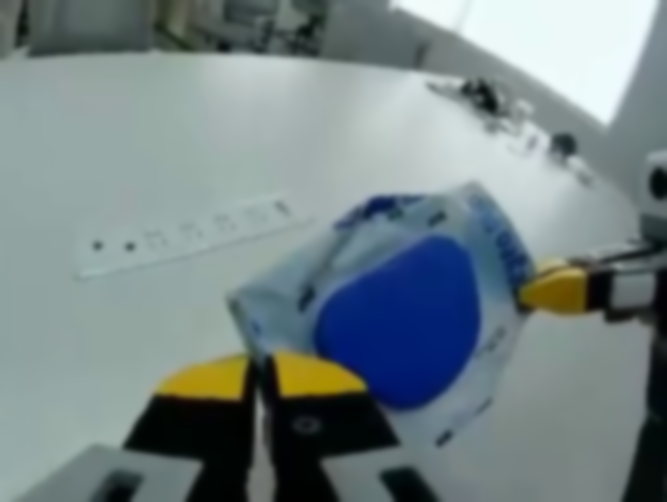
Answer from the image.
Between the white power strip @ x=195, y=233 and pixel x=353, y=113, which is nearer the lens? white power strip @ x=195, y=233
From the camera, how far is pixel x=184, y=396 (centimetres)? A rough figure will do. 9
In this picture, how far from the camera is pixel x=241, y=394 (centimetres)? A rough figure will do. 9
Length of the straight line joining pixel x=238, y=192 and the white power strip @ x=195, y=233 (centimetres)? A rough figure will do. 10
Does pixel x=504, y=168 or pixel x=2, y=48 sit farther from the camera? pixel x=2, y=48
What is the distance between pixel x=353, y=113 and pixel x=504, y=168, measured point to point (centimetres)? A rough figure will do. 43
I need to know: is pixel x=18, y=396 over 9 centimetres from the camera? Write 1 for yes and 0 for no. 1
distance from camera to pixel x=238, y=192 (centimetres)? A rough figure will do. 47
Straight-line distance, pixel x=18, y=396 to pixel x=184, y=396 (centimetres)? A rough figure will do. 23
